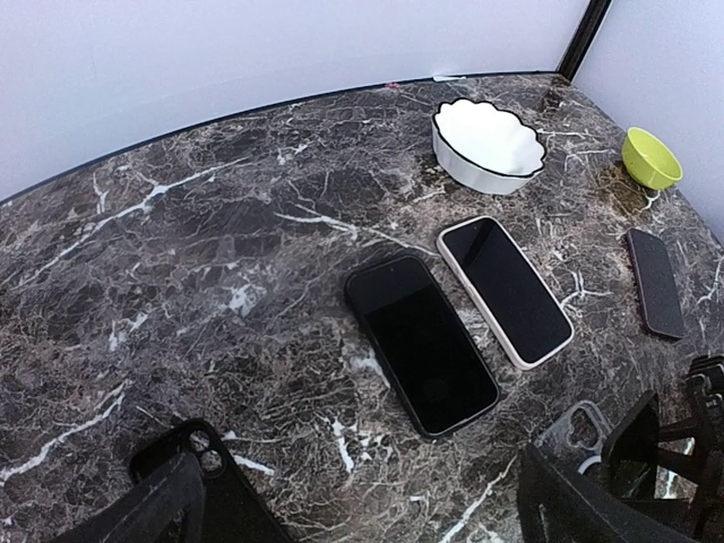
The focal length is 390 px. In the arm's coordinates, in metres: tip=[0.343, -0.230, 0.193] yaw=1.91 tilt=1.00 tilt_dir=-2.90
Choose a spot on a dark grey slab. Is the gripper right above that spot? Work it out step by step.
Dark grey slab: pixel (172, 274)
Where the gripper would land: (325, 491)
Gap right in the picture ≈ -0.139 m
Gap up in the picture ≈ 0.170 m
Picture right, in the arm's axes = (cos(yaw), sin(yaw)) = (cos(1.91), sin(1.91)) = (-0.333, 0.943)
Picture up, in the arm's axes = (-sin(yaw), cos(yaw)) = (-0.943, -0.333)
Move = gap right · picture right + gap up · picture up = -0.139 · (-0.333, 0.943) + 0.170 · (-0.943, -0.333) = (-0.114, -0.188) m
Target = tip + move = (0.343, -0.230) + (-0.114, -0.188) = (0.229, -0.418) m
Distance to move = √((-0.114)² + (-0.188)²) = 0.220 m
Lined up (within 0.02 m)? 0.220 ≥ 0.02, so no
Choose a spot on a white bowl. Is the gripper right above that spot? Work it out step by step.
White bowl: pixel (491, 153)
Where the gripper would land: (325, 491)
Gap right in the picture ≈ 0.190 m
Gap up in the picture ≈ 0.354 m
Picture right, in the arm's axes = (cos(yaw), sin(yaw)) = (cos(1.91), sin(1.91)) = (-0.333, 0.943)
Picture up, in the arm's axes = (-sin(yaw), cos(yaw)) = (-0.943, -0.333)
Move = gap right · picture right + gap up · picture up = 0.190 · (-0.333, 0.943) + 0.354 · (-0.943, -0.333) = (-0.397, 0.061) m
Target = tip + move = (0.343, -0.230) + (-0.397, 0.061) = (-0.054, -0.169) m
Distance to move = √((-0.397)² + 0.061²) = 0.402 m
Lined up (within 0.02 m)? 0.402 ≥ 0.02, so no
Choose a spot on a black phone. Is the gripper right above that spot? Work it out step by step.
Black phone: pixel (662, 316)
Where the gripper would land: (325, 491)
Gap right in the picture ≈ 0.374 m
Gap up in the picture ≈ 0.138 m
Picture right, in the arm's axes = (cos(yaw), sin(yaw)) = (cos(1.91), sin(1.91)) = (-0.333, 0.943)
Picture up, in the arm's axes = (-sin(yaw), cos(yaw)) = (-0.943, -0.333)
Move = gap right · picture right + gap up · picture up = 0.374 · (-0.333, 0.943) + 0.138 · (-0.943, -0.333) = (-0.255, 0.307) m
Target = tip + move = (0.343, -0.230) + (-0.255, 0.307) = (0.088, 0.077) m
Distance to move = √((-0.255)² + 0.307²) = 0.399 m
Lined up (within 0.02 m)? 0.399 ≥ 0.02, so no
